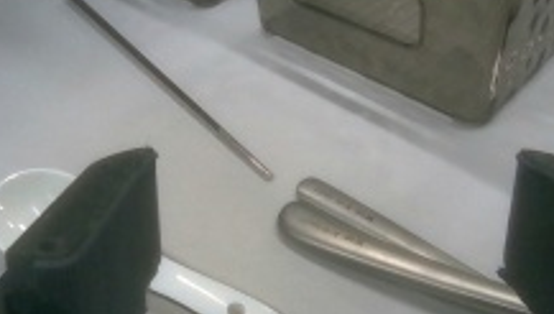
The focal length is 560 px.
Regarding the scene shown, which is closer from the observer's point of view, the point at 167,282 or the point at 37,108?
the point at 167,282

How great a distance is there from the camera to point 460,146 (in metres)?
0.25

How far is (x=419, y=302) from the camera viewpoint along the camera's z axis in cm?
20.0

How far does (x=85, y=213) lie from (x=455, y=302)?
0.510 feet

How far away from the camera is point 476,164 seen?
24.3 cm

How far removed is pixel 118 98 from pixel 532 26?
0.21 metres

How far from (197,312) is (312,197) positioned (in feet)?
0.23

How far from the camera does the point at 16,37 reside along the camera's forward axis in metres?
0.36

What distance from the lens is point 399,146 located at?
0.837 feet

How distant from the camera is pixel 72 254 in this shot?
6.5 centimetres

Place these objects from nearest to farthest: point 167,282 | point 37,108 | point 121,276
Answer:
point 121,276 < point 167,282 < point 37,108

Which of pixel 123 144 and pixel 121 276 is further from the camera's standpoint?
pixel 123 144

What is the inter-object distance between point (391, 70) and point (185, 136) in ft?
0.35

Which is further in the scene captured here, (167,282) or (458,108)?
(458,108)

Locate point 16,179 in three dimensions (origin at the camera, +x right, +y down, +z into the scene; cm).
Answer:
(-10.8, 0.9, 23.2)

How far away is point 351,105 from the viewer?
0.28 meters

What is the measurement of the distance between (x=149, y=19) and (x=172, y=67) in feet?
0.20

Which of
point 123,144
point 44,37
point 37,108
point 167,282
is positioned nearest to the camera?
point 167,282

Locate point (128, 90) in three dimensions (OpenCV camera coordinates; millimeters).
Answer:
(-82, -37, 309)

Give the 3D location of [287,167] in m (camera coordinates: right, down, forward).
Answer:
(0.005, 0.005, 0.253)

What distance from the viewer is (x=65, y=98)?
0.31 metres

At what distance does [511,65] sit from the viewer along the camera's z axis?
9.66 inches

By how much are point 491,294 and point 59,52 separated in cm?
28.2
